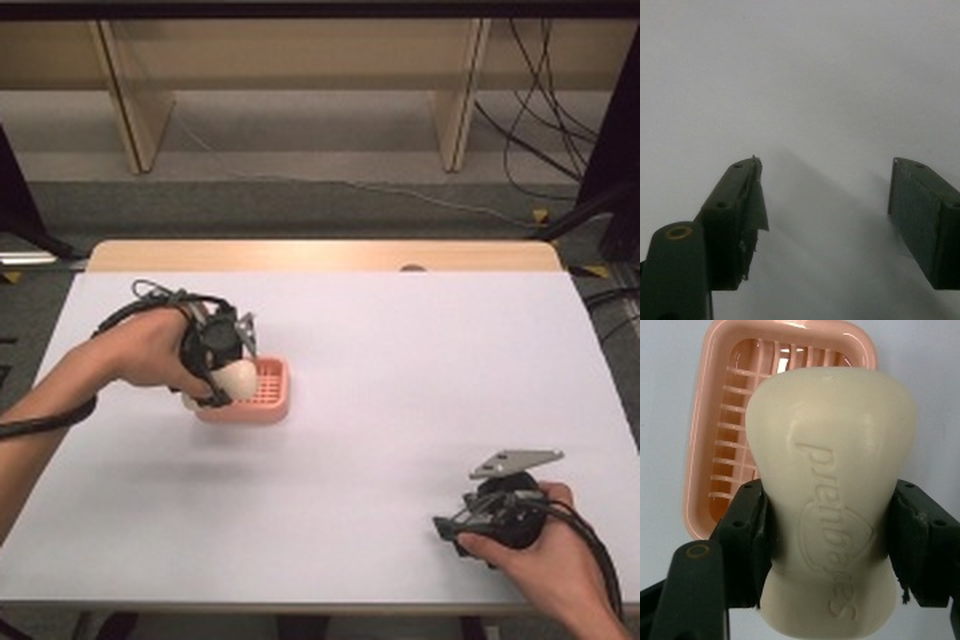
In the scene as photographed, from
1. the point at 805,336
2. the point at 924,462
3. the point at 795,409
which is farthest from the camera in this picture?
the point at 924,462

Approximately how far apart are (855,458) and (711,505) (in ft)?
0.355

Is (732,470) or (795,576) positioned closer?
(795,576)

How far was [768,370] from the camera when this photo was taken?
158mm

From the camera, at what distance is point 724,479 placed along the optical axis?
16.3cm

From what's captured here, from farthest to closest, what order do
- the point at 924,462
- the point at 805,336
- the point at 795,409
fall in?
the point at 924,462 > the point at 805,336 > the point at 795,409

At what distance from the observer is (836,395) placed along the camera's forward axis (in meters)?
0.076

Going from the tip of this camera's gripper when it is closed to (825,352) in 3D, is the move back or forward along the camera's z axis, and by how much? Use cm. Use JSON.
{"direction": "forward", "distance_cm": 3.6}

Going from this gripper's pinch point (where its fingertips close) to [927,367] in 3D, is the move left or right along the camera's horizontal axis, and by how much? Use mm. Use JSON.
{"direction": "right", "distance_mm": 58}

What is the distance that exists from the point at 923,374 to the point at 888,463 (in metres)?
0.103

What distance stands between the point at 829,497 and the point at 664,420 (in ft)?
0.484

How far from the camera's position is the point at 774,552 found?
9.0 centimetres

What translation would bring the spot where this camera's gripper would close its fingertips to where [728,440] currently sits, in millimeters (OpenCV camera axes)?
(-50, -29, 48)

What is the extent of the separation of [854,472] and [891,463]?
12mm

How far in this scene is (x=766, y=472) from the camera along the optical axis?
0.279 feet

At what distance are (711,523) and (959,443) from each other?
0.143 meters

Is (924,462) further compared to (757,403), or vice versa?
(924,462)

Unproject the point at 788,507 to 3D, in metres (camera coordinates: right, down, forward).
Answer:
(-0.003, 0.008, 0.083)

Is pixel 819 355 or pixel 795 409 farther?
pixel 819 355

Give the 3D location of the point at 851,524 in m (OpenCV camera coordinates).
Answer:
(0.014, 0.012, 0.081)

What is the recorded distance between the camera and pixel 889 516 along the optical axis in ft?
0.294

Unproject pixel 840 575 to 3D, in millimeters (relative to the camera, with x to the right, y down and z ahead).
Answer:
(12, 28, 84)

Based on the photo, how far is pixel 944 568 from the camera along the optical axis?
0.235ft

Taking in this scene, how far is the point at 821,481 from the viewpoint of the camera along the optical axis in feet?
0.255

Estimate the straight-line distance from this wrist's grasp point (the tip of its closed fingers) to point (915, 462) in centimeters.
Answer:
7.5

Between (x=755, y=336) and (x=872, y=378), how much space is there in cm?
9.6

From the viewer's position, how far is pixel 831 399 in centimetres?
7.5
